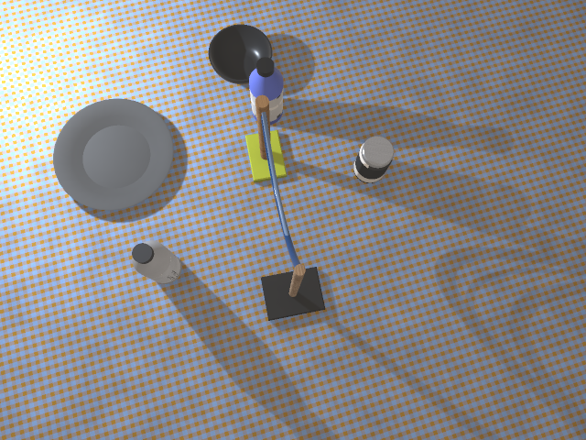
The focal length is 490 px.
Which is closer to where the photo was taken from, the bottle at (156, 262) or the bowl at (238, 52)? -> The bottle.
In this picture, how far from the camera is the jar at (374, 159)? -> 85.7 centimetres.
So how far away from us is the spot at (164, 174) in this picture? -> 92.3 centimetres.
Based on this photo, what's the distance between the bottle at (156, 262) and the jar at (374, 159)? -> 40.3 centimetres.
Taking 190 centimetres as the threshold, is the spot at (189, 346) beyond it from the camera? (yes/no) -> No.
